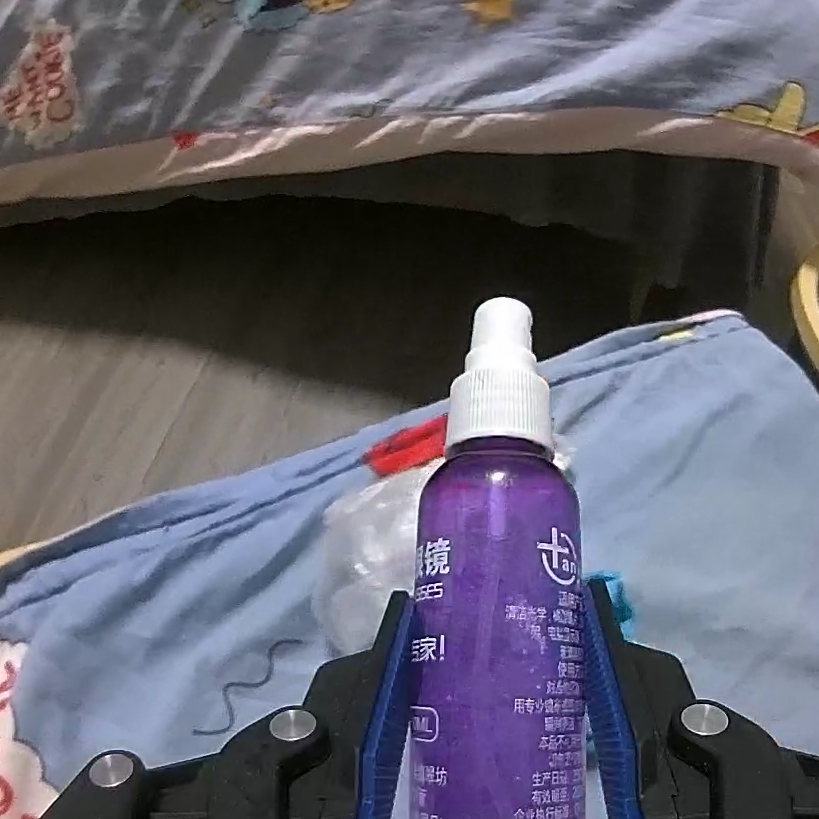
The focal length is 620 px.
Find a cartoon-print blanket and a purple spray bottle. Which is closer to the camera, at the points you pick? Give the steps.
Cartoon-print blanket: pixel (782, 594), depth ≈ 26.7 cm
Purple spray bottle: pixel (498, 694), depth ≈ 9.4 cm
Depths: 9.4 < 26.7
Answer: purple spray bottle
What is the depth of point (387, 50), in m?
0.423
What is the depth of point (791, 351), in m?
0.376
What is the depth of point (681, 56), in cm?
33.8
